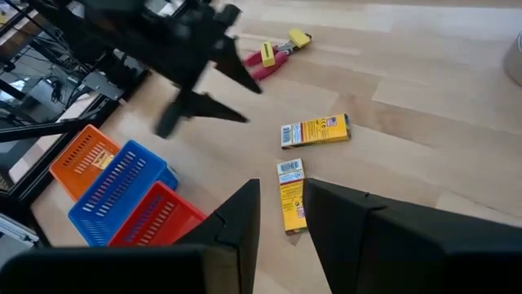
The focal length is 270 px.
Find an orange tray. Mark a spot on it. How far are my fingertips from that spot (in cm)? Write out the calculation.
Where the fingertips would meet: pixel (285, 190), depth ≈ 10.9 cm
Orange tray: pixel (86, 156), depth ≈ 52.7 cm
Forward = object depth - fingertip depth = 52.7 - 10.9 = 41.8 cm
Right of the fingertips ≈ -35.8 cm
Down from the fingertips ≈ 0.3 cm
Straight-line distance = √(forward² + right² + down²) = √(41.8² + (-35.8)² + 0.3²) = 55.0 cm
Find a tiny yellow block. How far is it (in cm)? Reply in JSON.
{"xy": [267, 50], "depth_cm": 48.5}
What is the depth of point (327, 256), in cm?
8.3
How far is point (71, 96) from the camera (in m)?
2.178
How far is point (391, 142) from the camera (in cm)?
34.5
